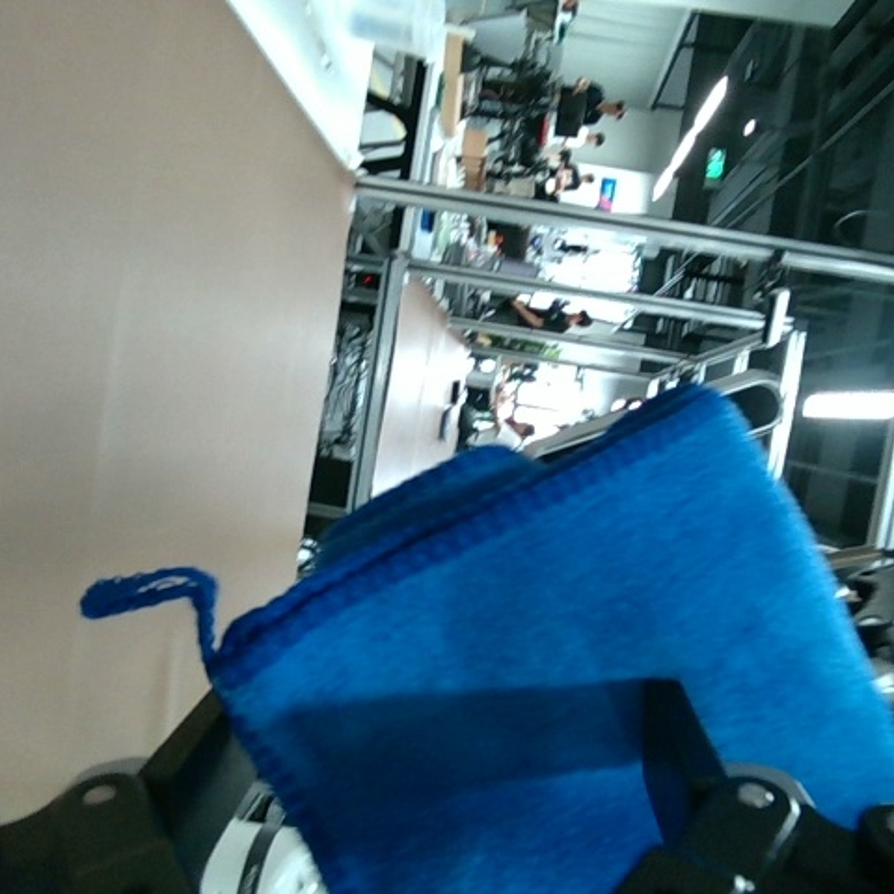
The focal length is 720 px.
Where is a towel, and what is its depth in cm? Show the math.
Pixel: (434, 699)
Endpoints: (256, 761), (834, 585)
Size in pixels = sqrt((834 - 256)^2 + (761 - 585)^2) = 604 px
Real size ≈ 12.1 cm
Distance = focal length * real size / size in pixels = 720 * 12.1 / 604 = 14.4 cm
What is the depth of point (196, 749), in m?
0.125
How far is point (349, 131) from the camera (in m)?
1.468
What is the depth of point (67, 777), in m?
0.773
